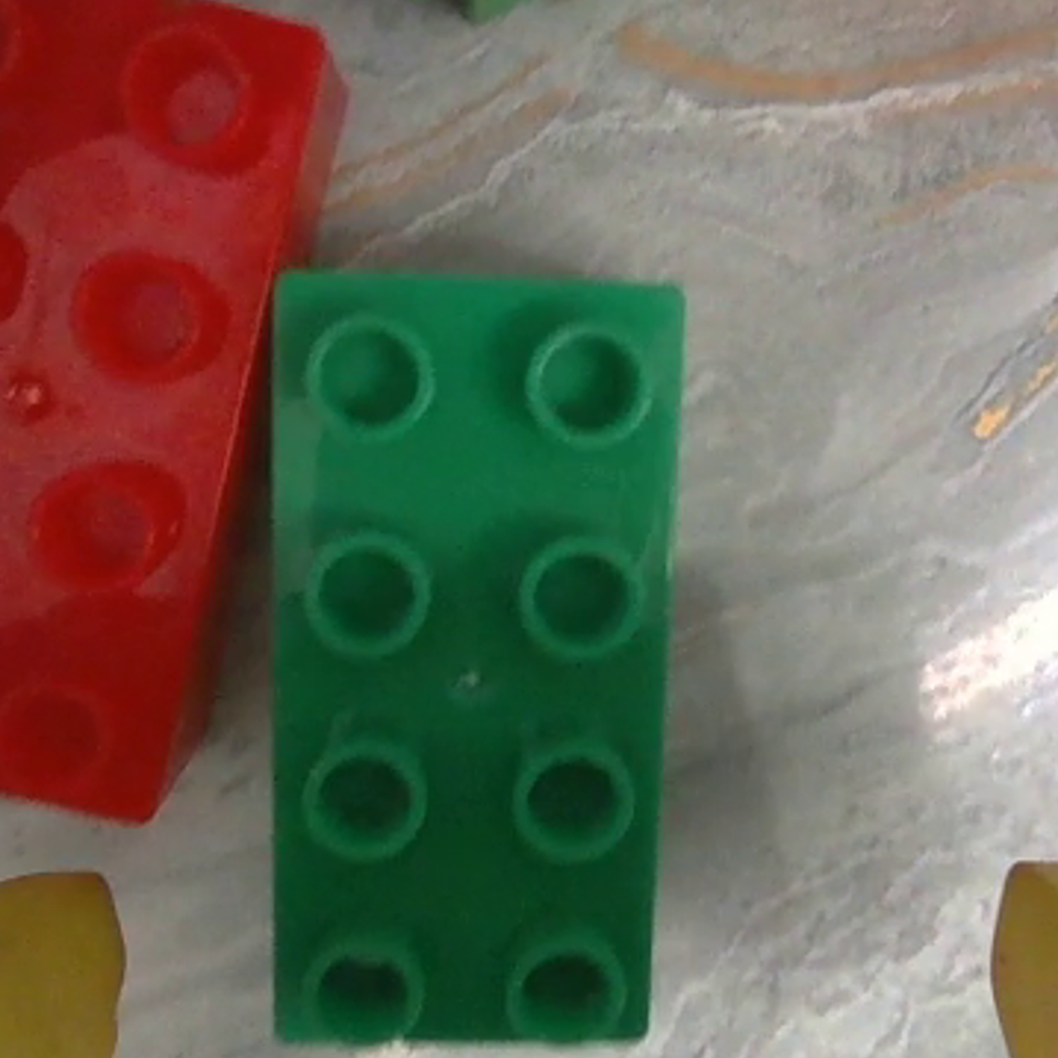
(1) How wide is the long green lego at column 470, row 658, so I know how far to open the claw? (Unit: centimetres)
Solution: About 3.1 centimetres, judging by the image.
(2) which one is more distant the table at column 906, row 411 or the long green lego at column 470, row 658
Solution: I think the table.
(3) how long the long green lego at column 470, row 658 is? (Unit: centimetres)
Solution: It's 6.1 centimetres long.
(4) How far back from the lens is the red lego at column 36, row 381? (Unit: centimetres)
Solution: It's 8.7 centimetres away.
